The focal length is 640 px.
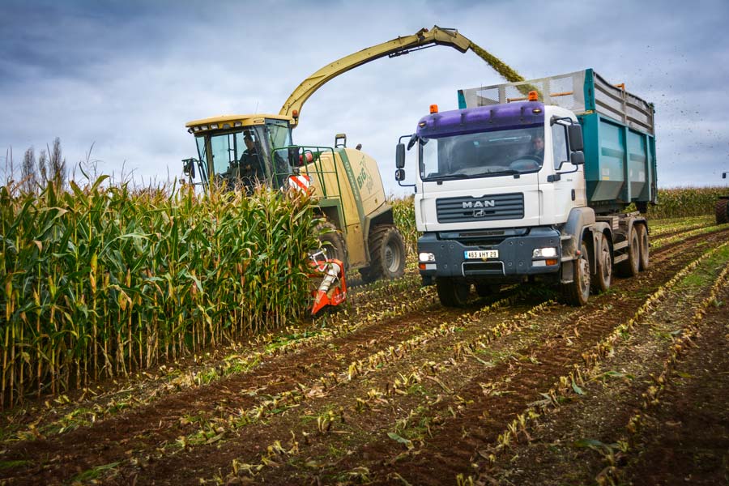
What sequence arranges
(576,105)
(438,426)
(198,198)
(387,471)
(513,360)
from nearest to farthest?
(387,471) → (438,426) → (513,360) → (198,198) → (576,105)

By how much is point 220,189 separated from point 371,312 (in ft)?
9.19

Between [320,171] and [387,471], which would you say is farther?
[320,171]

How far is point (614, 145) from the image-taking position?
10.6 m

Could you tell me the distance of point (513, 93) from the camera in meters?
10.6

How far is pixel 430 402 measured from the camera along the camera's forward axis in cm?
495

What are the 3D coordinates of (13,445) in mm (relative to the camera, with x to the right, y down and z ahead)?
(-2459, 1421, 4512)

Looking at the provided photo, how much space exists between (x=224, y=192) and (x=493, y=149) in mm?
3763

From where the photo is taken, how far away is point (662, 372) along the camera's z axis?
5457 millimetres

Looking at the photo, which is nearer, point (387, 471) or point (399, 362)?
point (387, 471)

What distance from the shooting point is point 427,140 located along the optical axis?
8.98 metres

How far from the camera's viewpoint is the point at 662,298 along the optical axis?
9.04 m

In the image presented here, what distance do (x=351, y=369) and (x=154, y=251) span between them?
2.47 meters

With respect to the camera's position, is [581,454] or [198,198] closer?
[581,454]

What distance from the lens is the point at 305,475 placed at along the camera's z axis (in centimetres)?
374

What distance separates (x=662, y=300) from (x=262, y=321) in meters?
5.46

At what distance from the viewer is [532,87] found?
10320mm

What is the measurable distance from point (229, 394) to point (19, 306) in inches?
75.2

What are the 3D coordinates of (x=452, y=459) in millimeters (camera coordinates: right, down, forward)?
(522, 1288, 3828)

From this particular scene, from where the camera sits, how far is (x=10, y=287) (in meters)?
5.34

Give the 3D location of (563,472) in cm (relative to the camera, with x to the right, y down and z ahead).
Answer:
(112, 129, 362)

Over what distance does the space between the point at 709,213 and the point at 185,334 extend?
1524 inches

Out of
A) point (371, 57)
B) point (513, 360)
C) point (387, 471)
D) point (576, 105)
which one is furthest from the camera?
point (371, 57)
